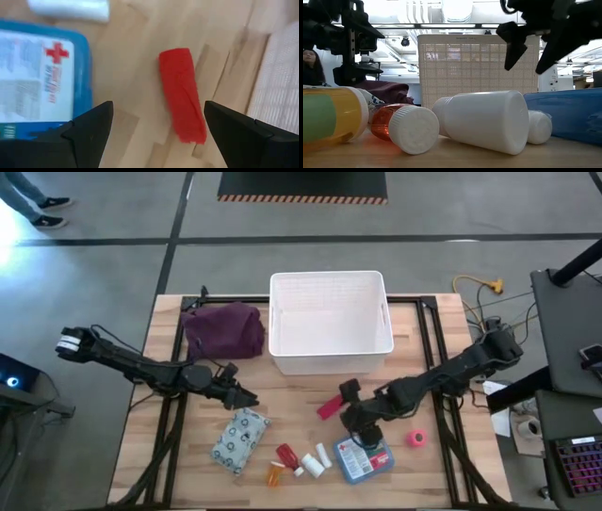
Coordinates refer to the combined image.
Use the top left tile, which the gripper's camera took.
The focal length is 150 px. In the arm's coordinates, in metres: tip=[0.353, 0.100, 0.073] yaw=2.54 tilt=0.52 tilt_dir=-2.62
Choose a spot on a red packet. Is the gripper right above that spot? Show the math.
Red packet: at (181, 108)
Spot straight below the gripper: (141, 105)
Error right in the picture: about 0.046 m
Error up in the picture: about -0.004 m
Picture right, in the arm's axes = (cos(yaw), sin(yaw)) = (cos(2.54), sin(2.54)) = (-0.824, 0.566)
Picture up, in the arm's axes = (-sin(yaw), cos(yaw)) = (-0.566, -0.824)
Move = error right * picture right + error up * picture up = 0.046 * (-0.824, 0.566) + (-0.004) * (-0.566, -0.824) = (-0.036, 0.029) m
Goal = tip + move = (0.353, 0.100) + (-0.036, 0.029) = (0.317, 0.129) m
Length of the move = sqrt((-0.036)^2 + 0.029^2) = 0.046 m
Lined up (within 0.02 m)? 0.046 >= 0.02, so no
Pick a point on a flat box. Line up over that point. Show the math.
Flat box: at (40, 80)
Spot straight below the gripper: (141, 105)
Error right in the picture: about -0.094 m
Error up in the picture: about 0.023 m
Picture right, in the arm's axes = (cos(yaw), sin(yaw)) = (cos(2.54), sin(2.54)) = (-0.824, 0.566)
Picture up, in the arm's axes = (-sin(yaw), cos(yaw)) = (-0.566, -0.824)
Move = error right * picture right + error up * picture up = -0.094 * (-0.824, 0.566) + 0.023 * (-0.566, -0.824) = (0.064, -0.072) m
Goal = tip + move = (0.353, 0.100) + (0.064, -0.072) = (0.417, 0.028) m
Length of the move = sqrt(0.064^2 + (-0.072)^2) = 0.096 m
Lined up to begin with (within 0.02 m)? 0.096 >= 0.02, so no
